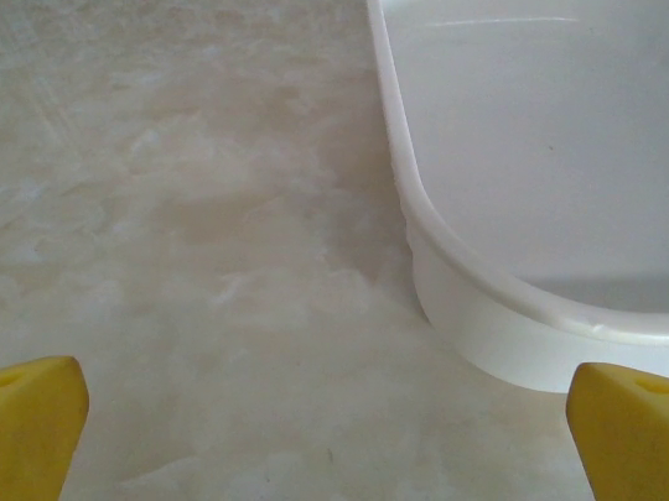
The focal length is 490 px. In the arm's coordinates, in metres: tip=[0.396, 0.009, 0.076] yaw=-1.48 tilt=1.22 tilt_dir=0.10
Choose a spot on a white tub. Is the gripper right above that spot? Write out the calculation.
White tub: at (550, 37)
Where the gripper would land: (330, 479)
Gap right in the picture ≈ 0.125 m
Gap up in the picture ≈ 0.215 m
Picture right, in the arm's axes = (cos(yaw), sin(yaw)) = (cos(-1.48), sin(-1.48)) = (0.091, -0.996)
Picture up, in the arm's axes = (-sin(yaw), cos(yaw)) = (0.996, 0.091)
Move = gap right × picture right + gap up × picture up = 0.125 × (0.091, -0.996) + 0.215 × (0.996, 0.091) = (0.226, -0.105) m
Target = tip + move = (0.396, 0.009) + (0.226, -0.105) = (0.622, -0.096) m
Distance to move = √(0.226² + (-0.105)²) = 0.249 m
Lined up (within 0.02 m)? 0.249 ≥ 0.02, so no
